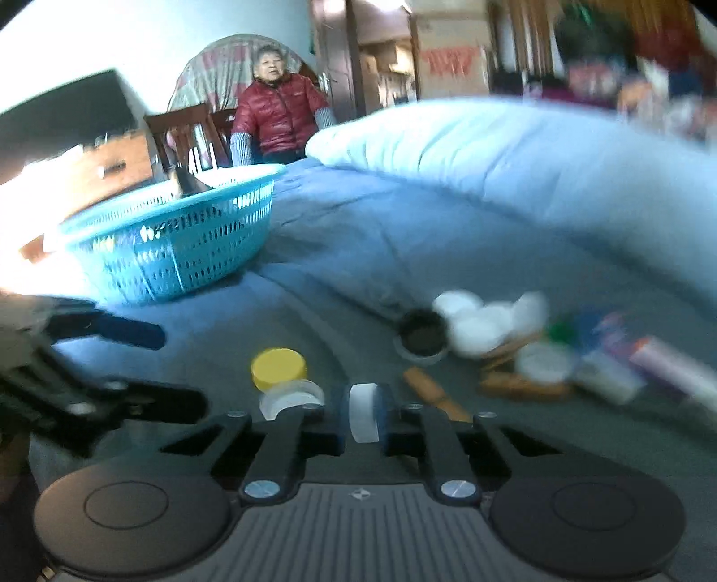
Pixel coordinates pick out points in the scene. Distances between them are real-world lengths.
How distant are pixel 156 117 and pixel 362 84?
202.3 cm

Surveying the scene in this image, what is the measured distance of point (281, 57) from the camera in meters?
1.370

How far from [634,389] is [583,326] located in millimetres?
63

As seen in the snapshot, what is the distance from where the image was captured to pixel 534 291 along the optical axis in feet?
1.062

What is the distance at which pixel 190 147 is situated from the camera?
1654mm

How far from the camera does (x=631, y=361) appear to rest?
0.571ft

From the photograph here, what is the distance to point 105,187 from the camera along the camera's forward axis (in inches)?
36.78

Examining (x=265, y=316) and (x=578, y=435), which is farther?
(x=265, y=316)

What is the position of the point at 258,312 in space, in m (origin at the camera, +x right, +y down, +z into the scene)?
(-0.097, 0.000, 0.306)

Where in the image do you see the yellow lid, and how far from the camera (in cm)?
(279, 366), 23.5 cm

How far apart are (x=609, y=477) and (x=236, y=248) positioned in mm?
383

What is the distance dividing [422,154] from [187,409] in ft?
2.192

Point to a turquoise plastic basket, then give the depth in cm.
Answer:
[179, 242], 29.4 cm

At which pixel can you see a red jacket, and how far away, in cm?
[280,117], 156.1 cm

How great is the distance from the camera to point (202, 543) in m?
0.038

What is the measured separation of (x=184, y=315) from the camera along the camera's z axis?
314mm

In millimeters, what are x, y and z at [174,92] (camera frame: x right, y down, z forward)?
(-1137, -1340, 1461)

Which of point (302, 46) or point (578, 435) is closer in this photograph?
point (578, 435)

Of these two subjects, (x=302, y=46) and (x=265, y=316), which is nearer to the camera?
(x=265, y=316)

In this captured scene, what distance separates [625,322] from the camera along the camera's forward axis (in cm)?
26.0

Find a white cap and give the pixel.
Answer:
(364, 412)
